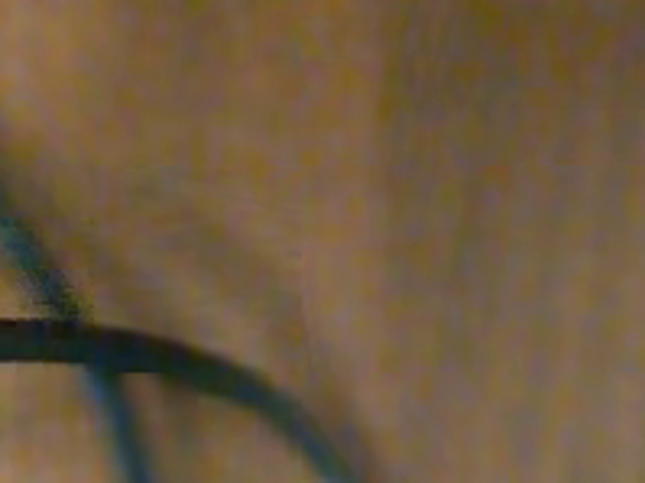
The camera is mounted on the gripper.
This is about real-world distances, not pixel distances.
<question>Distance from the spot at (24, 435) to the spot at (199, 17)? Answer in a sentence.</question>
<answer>That's roughly 7.2 centimeters.</answer>
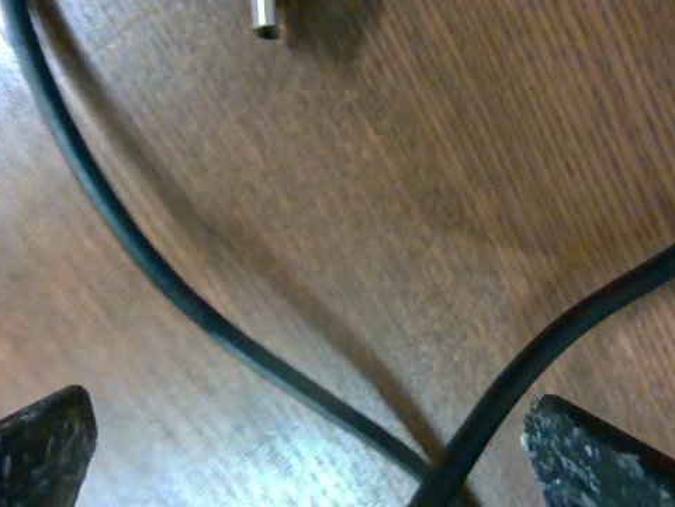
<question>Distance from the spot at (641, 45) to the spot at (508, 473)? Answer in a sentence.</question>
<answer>That's roughly 10.8 centimeters.</answer>
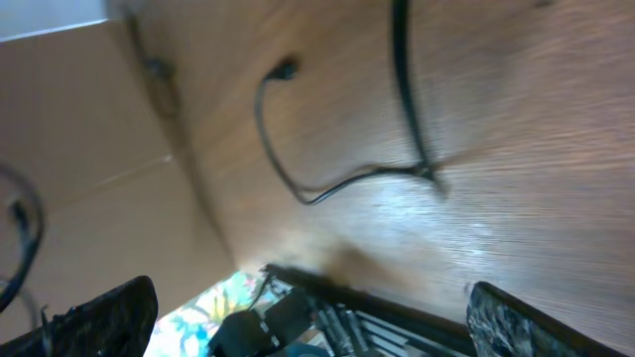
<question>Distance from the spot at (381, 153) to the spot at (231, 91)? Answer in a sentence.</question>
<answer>That's roughly 26.3 centimeters.</answer>
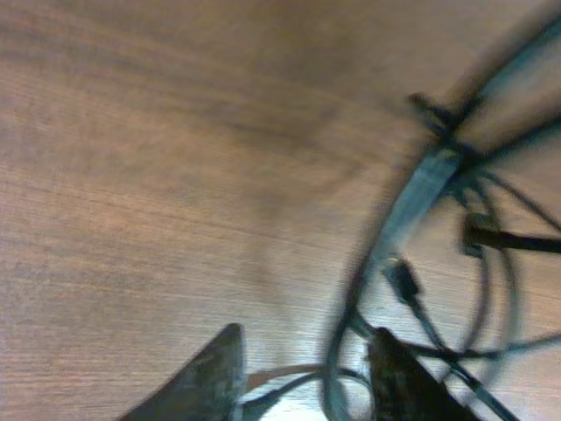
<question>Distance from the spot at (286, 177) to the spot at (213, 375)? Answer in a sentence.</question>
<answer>That's roughly 19.8 centimeters.</answer>
